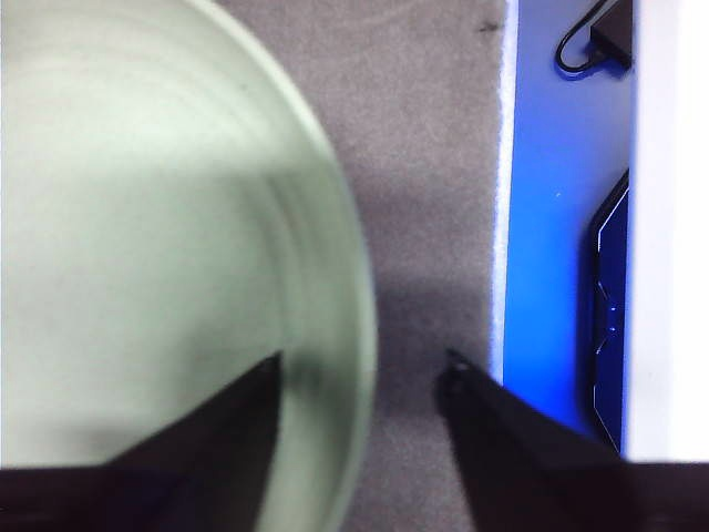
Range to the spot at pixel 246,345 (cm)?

About 14.5cm from the camera.

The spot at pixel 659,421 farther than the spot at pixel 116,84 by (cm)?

Roughly 5.8cm farther from the camera.

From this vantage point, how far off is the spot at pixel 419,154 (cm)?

Around 23.5cm.

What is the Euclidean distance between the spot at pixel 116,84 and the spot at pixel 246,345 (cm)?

Roughly 7.7cm.

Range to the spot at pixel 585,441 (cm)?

Around 8.6cm.

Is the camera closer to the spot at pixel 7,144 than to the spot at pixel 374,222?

Yes.

